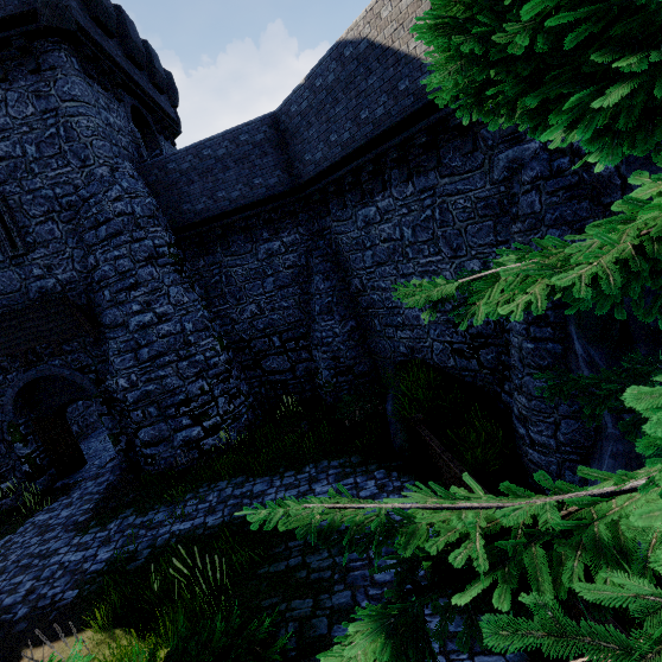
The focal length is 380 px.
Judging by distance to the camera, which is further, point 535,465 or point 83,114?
point 83,114

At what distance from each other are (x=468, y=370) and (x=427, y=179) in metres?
5.25

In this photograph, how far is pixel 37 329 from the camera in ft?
41.6

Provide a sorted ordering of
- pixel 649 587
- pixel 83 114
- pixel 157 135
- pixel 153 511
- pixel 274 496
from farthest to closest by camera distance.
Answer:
1. pixel 157 135
2. pixel 83 114
3. pixel 153 511
4. pixel 274 496
5. pixel 649 587

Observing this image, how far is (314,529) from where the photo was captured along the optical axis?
1.70 m

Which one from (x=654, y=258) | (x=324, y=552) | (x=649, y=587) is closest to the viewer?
(x=649, y=587)

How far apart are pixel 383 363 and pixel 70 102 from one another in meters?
13.2

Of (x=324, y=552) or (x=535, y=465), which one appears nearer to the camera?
(x=324, y=552)

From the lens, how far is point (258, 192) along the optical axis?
45.2 ft

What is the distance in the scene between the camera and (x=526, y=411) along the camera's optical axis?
7.64 metres

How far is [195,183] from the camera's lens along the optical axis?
14165 mm

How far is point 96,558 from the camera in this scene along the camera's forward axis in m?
9.46

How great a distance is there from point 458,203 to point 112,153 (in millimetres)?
11467

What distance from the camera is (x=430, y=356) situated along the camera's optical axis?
11.7 metres

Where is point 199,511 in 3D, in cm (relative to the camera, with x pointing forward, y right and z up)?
(1013, -343, -475)

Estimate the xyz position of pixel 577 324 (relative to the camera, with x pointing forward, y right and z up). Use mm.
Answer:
(6388, 4225, 113)

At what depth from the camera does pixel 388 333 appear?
12961 millimetres

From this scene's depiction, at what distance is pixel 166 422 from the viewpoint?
13.2 m

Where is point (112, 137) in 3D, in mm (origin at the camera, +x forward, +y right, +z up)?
(13268, -7541, 6711)

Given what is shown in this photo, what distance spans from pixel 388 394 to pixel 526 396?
5080 millimetres

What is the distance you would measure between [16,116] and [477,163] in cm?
1392

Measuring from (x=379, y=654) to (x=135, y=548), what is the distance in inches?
395
